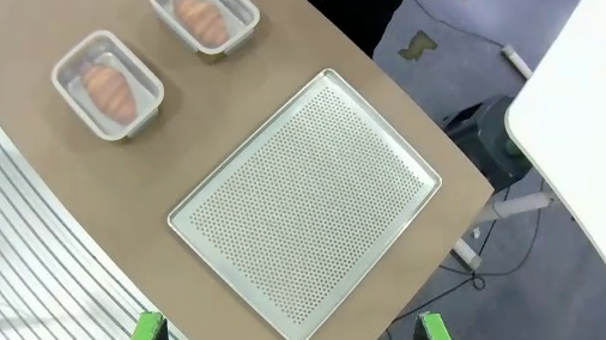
Looking at the perforated tray at <295, 217>, how wide is it?
Probably around 40.5 centimeters.
distance the bread at <199, 16> and the perforated tray at <295, 217>
Straight line: 39.8 centimeters.
Please tell me the depth of the perforated tray at <295, 217> as seen from the camera.
That's 73.2 centimeters.
